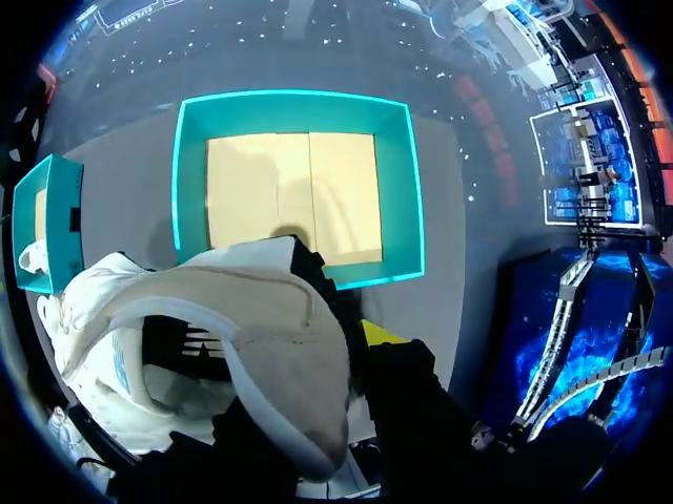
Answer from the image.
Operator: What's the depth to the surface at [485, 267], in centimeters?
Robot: About 64.4 centimeters.
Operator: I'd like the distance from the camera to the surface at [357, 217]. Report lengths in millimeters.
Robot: About 450 millimeters.
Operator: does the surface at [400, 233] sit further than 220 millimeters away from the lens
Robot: Yep.
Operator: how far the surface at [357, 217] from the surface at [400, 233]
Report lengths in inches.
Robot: About 3.8 inches.
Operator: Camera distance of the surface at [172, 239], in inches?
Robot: About 13.7 inches.
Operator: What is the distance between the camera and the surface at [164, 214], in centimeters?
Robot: About 33.8 centimeters.
